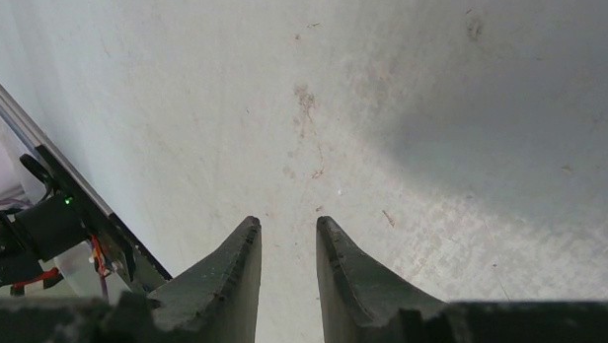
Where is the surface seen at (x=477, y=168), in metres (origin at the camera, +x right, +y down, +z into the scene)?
(0.052, -0.001, 0.131)

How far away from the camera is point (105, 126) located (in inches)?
13.11

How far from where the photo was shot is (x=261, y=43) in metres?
0.169

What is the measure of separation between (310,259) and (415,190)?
84 millimetres

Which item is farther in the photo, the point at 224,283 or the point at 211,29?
the point at 211,29

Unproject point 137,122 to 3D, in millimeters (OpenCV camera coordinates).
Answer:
(-114, -33, 285)

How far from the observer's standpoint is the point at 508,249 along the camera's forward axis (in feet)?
0.447

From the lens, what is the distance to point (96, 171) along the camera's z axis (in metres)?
0.405

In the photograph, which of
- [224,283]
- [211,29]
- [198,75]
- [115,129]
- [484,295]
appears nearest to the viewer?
[224,283]

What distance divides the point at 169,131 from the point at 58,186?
313 millimetres

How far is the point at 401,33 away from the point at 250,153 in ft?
0.343

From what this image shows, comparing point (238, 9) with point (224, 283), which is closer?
point (224, 283)

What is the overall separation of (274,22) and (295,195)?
79 millimetres

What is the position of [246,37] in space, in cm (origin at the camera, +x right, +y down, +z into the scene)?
(-2.4, -5.5, 17.4)

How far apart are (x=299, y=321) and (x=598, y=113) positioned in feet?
0.656

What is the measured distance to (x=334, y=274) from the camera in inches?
3.65

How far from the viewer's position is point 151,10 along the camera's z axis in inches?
8.33

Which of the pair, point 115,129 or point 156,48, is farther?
point 115,129

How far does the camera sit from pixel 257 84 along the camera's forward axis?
0.182 meters

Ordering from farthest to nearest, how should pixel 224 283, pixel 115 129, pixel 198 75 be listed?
pixel 115 129 > pixel 198 75 > pixel 224 283

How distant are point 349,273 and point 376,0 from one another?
83 millimetres

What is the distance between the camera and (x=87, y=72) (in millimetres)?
307

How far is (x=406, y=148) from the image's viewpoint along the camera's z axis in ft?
0.477
